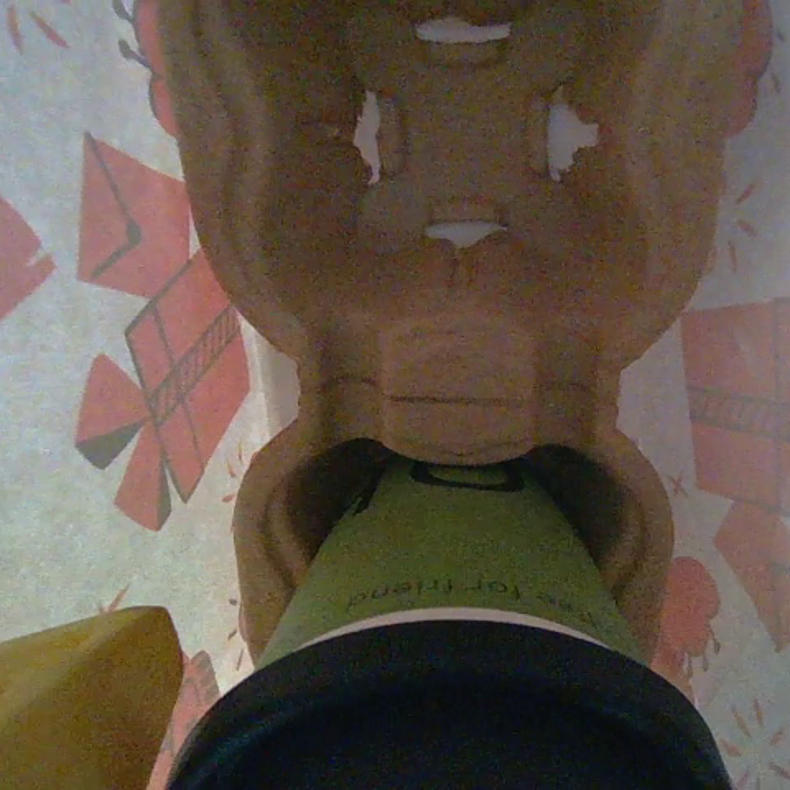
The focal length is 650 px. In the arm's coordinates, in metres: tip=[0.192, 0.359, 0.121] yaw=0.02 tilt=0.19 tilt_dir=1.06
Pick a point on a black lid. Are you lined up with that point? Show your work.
Black lid: at (436, 703)
Where the gripper would land: (496, 641)
Gap right in the picture: about -0.009 m
Gap up in the picture: about 0.005 m (as if seen from straight overhead; perspective puts the point's pixel below the landing spot)
Picture right, in the arm's axes = (cos(yaw), sin(yaw)) = (cos(0.02), sin(0.02)) = (1.000, 0.020)
Picture up, in the arm's axes = (-sin(yaw), cos(yaw)) = (-0.020, 1.000)
Move = gap right * picture right + gap up * picture up = -0.009 * (1.000, 0.020) + 0.005 * (-0.020, 1.000) = (-0.009, 0.005) m
New position = tip + move = (0.192, 0.359) + (-0.009, 0.005) = (0.183, 0.364) m
Length of the move = sqrt((-0.009)^2 + 0.005^2) = 0.010 m
Lined up (within 0.02 m)? 0.010 < 0.02, so yes
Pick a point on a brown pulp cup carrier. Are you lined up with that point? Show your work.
Brown pulp cup carrier: at (484, 353)
Where the gripper would land: (496, 641)
Gap right in the picture: about 0.004 m
Gap up in the picture: about 0.030 m
Picture right, in the arm's axes = (cos(yaw), sin(yaw)) = (cos(0.02), sin(0.02)) = (1.000, 0.020)
Picture up, in the arm's axes = (-sin(yaw), cos(yaw)) = (-0.020, 1.000)
Move = gap right * picture right + gap up * picture up = 0.004 * (1.000, 0.020) + 0.030 * (-0.020, 1.000) = (0.003, 0.030) m
New position = tip + move = (0.192, 0.359) + (0.003, 0.030) = (0.195, 0.389) m
Length of the move = sqrt(0.003^2 + 0.030^2) = 0.030 m
Lined up (within 0.02 m)? 0.030 >= 0.02, so no
